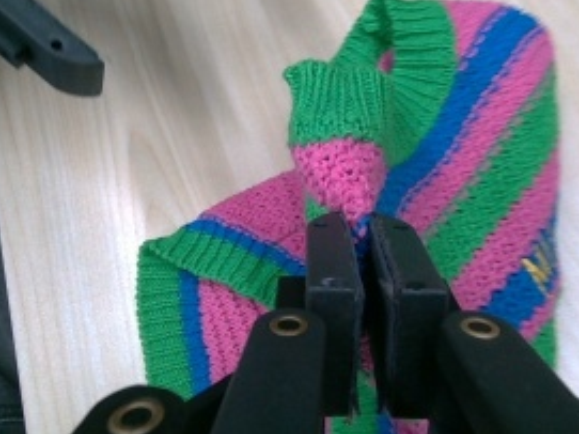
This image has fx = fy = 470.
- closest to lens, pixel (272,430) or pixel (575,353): pixel (272,430)
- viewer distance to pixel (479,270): 0.168 m
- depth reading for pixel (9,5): 0.129 m
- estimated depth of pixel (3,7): 0.128 m
